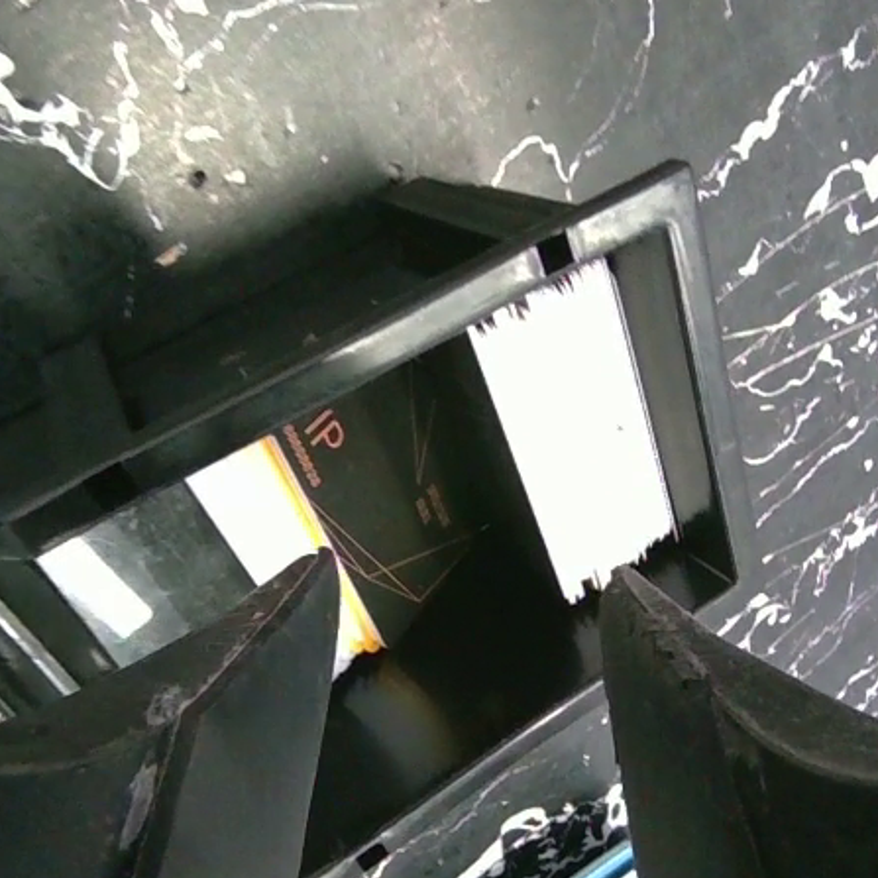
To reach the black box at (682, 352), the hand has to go right.
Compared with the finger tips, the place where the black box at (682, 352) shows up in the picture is higher.
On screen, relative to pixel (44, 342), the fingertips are lower.
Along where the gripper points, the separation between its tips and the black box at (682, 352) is 6 centimeters.
